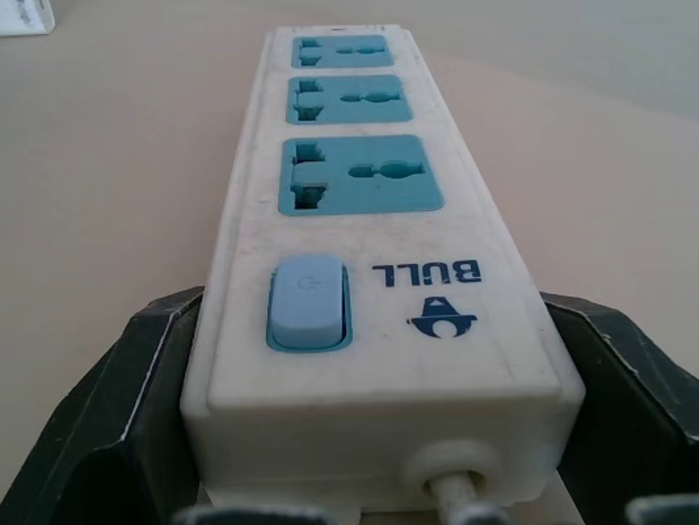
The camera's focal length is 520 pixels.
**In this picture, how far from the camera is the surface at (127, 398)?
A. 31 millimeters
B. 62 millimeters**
B

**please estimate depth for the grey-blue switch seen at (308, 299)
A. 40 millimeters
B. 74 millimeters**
B

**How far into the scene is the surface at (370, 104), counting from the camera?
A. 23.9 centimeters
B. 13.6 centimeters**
B

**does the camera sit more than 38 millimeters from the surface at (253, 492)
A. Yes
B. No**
A

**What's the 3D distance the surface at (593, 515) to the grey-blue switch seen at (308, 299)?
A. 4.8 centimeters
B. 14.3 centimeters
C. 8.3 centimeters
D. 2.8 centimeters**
A

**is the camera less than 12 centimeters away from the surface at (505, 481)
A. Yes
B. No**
A

